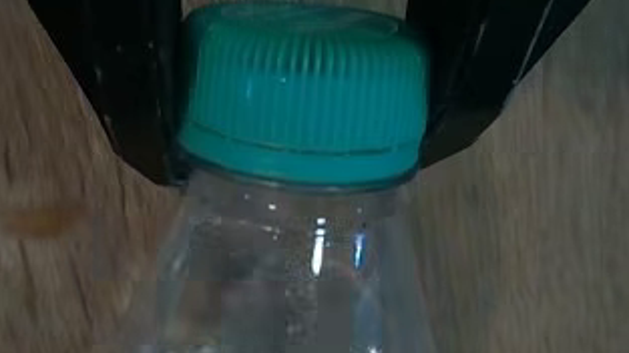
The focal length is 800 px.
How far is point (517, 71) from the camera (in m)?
0.084
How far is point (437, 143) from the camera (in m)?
0.087
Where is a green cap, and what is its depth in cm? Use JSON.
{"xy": [308, 93], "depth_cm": 7.4}
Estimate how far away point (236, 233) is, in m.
0.088
